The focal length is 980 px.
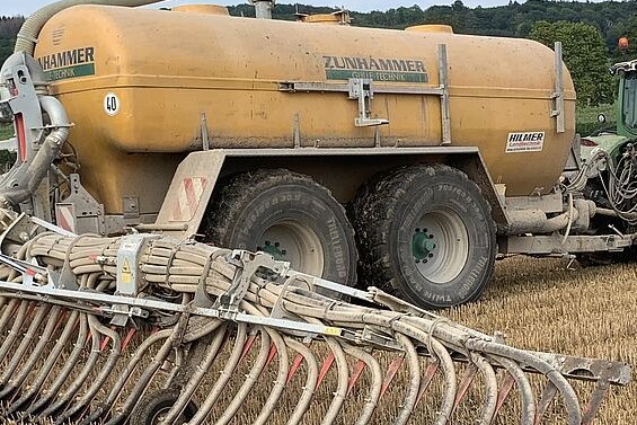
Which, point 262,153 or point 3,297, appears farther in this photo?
point 262,153

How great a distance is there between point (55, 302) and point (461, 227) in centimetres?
363

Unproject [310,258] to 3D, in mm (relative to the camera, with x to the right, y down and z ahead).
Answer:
(-55, 313, 6601)

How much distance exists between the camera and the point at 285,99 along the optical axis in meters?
6.64

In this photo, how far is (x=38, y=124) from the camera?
622 centimetres

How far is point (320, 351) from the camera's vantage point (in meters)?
3.87

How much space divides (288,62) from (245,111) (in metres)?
0.50

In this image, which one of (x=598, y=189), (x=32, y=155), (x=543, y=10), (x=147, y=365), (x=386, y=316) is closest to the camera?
(x=386, y=316)

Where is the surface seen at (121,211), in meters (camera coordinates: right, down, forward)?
(-1.30, -0.01, 6.40)

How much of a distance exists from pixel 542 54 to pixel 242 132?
9.89 ft

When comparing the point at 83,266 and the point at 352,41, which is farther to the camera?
the point at 352,41

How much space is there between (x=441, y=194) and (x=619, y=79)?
3.63m

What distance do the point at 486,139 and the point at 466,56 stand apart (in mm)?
657

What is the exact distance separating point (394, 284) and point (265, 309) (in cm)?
304

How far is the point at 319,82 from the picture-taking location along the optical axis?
6.77m

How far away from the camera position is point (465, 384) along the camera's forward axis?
3.33 meters

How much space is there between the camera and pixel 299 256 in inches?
261

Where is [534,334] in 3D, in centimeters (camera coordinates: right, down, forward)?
(132, 75, 600)

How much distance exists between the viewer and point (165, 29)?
619 centimetres

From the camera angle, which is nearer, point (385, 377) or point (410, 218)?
point (385, 377)

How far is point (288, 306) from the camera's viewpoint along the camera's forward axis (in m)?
3.84

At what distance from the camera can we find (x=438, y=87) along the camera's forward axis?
7383 millimetres

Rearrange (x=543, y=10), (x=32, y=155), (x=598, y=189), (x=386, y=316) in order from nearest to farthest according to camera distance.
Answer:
(x=386, y=316) < (x=32, y=155) < (x=598, y=189) < (x=543, y=10)
